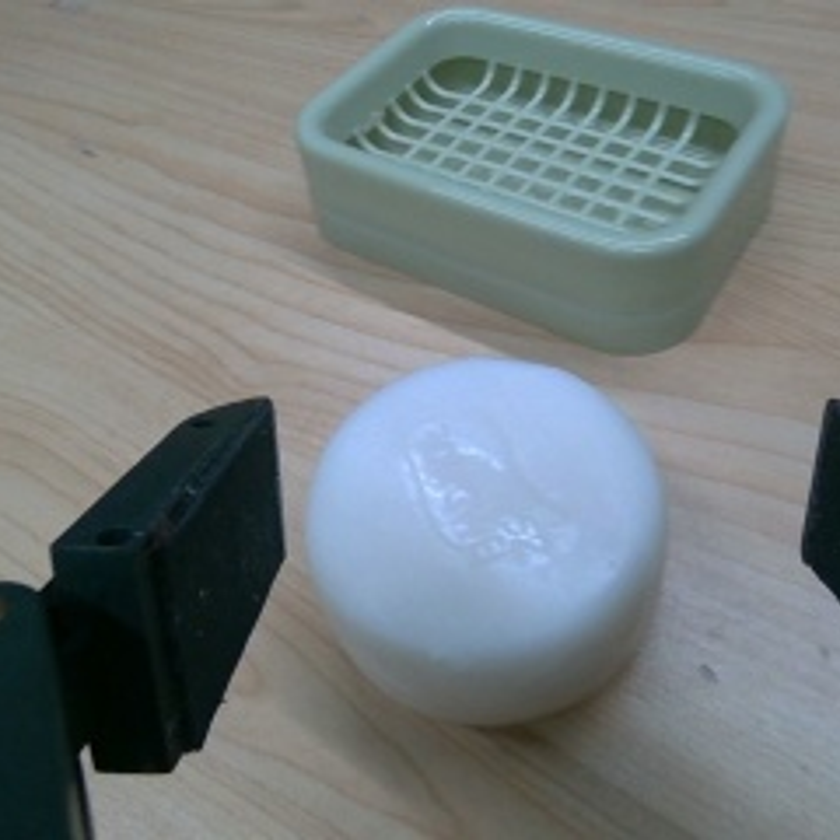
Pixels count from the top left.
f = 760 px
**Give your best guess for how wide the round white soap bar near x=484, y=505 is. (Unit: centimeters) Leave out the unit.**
6.0

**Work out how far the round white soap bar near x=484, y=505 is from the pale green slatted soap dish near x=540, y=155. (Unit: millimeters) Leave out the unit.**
132

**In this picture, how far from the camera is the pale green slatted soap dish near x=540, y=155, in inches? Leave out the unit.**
8.7

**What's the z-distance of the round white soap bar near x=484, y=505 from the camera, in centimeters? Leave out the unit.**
12.9

